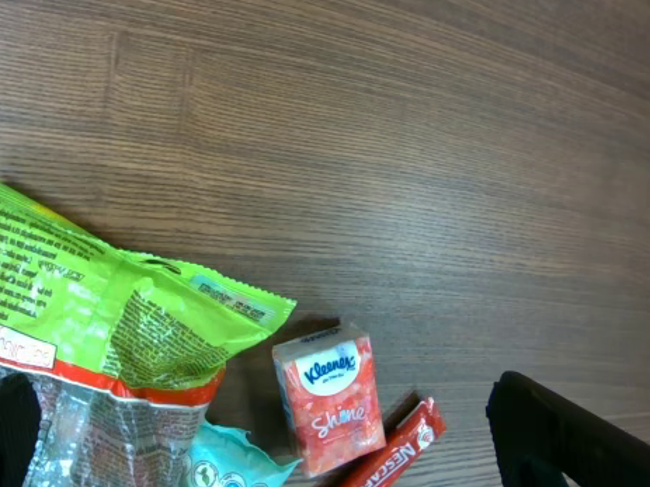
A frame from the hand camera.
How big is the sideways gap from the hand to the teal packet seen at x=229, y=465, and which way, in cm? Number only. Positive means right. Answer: -1.8
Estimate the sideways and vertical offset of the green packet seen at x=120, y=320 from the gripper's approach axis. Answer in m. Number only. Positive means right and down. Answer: (-0.059, 0.040)
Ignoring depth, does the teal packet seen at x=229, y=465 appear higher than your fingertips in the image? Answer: no
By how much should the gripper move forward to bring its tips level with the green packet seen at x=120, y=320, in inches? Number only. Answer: 3.1
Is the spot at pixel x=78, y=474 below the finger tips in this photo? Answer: yes
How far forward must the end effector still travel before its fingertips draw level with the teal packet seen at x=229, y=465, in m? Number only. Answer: 0.085
